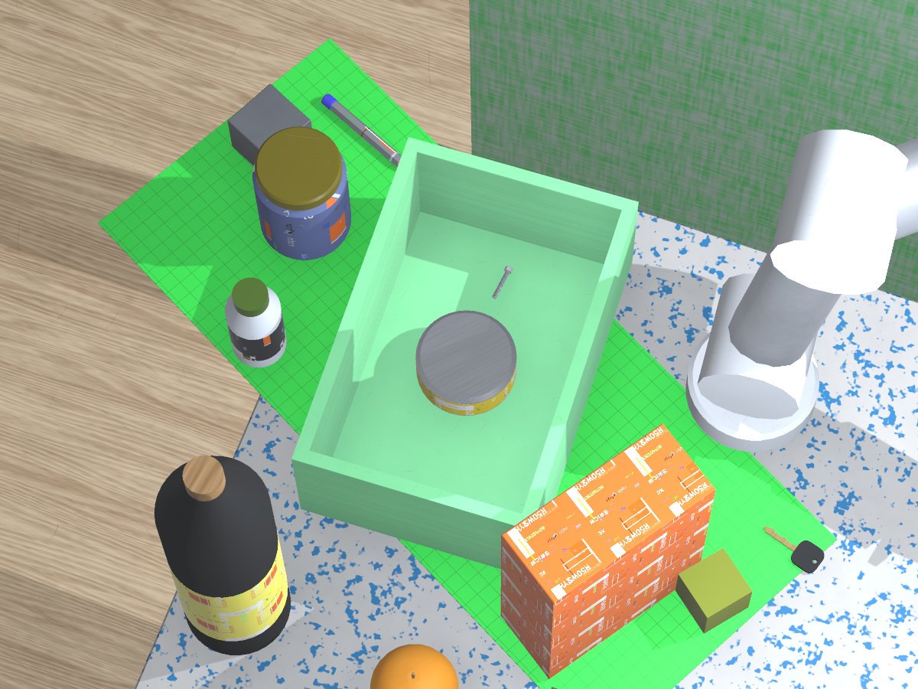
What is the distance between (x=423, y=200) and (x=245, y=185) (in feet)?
0.53

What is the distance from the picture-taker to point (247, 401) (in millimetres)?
3457

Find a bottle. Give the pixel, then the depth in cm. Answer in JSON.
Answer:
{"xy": [224, 553], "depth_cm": 219.0}

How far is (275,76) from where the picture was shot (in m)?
3.62

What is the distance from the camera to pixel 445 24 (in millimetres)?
3646

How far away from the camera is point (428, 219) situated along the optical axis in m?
2.55

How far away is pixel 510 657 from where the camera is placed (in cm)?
240.7

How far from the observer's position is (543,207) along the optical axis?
2.47 meters

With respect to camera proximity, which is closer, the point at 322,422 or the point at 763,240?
the point at 322,422

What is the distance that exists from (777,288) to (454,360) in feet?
1.14

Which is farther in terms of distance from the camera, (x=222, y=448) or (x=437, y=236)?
(x=222, y=448)

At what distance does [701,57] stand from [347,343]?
2.021ft

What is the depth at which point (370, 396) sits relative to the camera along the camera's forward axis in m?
2.49

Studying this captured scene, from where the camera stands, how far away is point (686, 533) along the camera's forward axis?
7.533ft

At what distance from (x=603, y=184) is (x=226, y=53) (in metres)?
0.67

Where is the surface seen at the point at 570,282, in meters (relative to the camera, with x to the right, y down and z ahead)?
(0.096, -0.054, 2.530)

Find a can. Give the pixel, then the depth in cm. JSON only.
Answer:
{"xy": [466, 363], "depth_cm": 246.4}

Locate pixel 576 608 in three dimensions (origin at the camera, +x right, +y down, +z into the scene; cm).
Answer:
(9.0, 20.4, 226.6)

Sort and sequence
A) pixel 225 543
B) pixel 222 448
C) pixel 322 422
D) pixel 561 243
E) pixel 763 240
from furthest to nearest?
pixel 222 448
pixel 763 240
pixel 561 243
pixel 322 422
pixel 225 543
